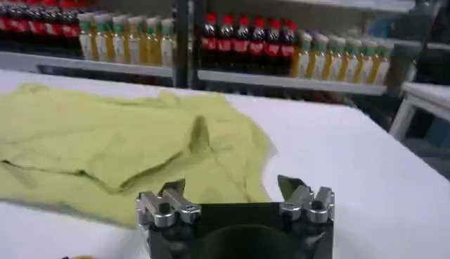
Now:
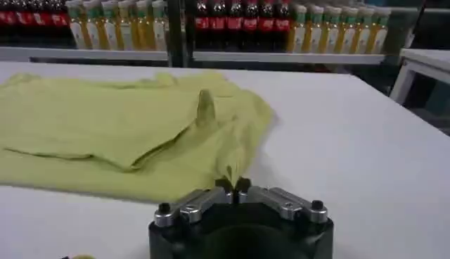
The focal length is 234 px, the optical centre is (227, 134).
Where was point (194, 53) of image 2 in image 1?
[199, 71]
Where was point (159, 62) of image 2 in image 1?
[163, 78]
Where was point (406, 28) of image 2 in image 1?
[408, 62]
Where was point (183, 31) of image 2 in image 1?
[189, 50]
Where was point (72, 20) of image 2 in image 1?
[82, 32]
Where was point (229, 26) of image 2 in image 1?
[235, 48]
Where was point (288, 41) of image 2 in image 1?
[292, 67]
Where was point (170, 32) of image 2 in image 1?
[177, 50]
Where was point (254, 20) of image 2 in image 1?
[260, 45]
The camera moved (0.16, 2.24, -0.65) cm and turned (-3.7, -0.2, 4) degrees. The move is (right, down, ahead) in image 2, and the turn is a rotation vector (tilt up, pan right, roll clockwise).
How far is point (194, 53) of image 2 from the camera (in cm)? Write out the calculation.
In image 1: (199, 71)
Lens distortion: small
Corrected for the turn = (199, 71) rotated by (3.7, 0.2, -4) degrees = (194, 57)
Parallax in y = 57 - 53 = 4 px, too small to triangulate
Depth by eye ≈ 103.3 cm
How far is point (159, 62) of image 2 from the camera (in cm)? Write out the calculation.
In image 1: (163, 78)
Lens distortion: small
Corrected for the turn = (163, 78) rotated by (3.7, 0.2, -4) degrees = (158, 67)
Parallax in y = 67 - 62 = 5 px, too small to triangulate
Depth by eye ≈ 122.4 cm
